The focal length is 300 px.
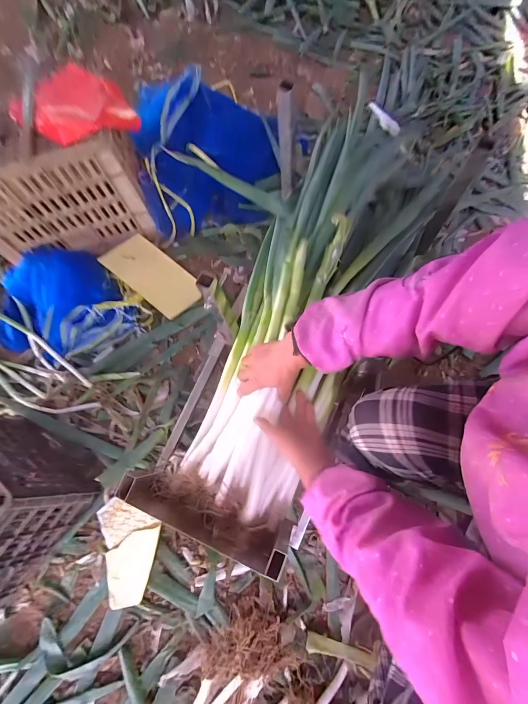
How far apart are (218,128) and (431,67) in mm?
862

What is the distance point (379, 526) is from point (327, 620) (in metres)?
0.50

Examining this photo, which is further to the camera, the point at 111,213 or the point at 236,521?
the point at 111,213

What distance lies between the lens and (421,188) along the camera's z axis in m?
0.62

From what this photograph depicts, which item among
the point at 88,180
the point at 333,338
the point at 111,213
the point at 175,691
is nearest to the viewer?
the point at 333,338

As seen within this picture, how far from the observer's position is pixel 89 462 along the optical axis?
818 millimetres

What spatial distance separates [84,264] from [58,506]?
27.28 inches

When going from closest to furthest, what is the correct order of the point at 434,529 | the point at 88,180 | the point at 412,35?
the point at 434,529
the point at 88,180
the point at 412,35

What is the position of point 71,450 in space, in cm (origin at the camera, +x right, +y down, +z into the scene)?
(-52.8, 28.4, 83.2)

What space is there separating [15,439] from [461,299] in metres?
0.96

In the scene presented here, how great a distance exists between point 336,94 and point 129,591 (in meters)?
1.82

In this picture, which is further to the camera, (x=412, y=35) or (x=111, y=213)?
(x=412, y=35)

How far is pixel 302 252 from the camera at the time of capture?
55.1 centimetres

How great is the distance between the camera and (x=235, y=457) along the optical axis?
1.766ft

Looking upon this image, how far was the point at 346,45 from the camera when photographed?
1.45m

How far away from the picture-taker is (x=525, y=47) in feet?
4.14

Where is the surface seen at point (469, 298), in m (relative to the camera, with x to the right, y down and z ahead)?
(0.194, -0.046, 0.281)

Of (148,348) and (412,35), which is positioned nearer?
(148,348)

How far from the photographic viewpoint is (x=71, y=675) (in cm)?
62.0

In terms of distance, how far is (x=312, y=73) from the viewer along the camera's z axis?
140.0cm

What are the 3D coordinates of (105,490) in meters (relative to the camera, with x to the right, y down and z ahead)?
(-0.397, 0.359, 0.744)

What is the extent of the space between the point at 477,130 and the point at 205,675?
5.696ft

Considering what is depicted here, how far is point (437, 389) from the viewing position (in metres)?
0.37
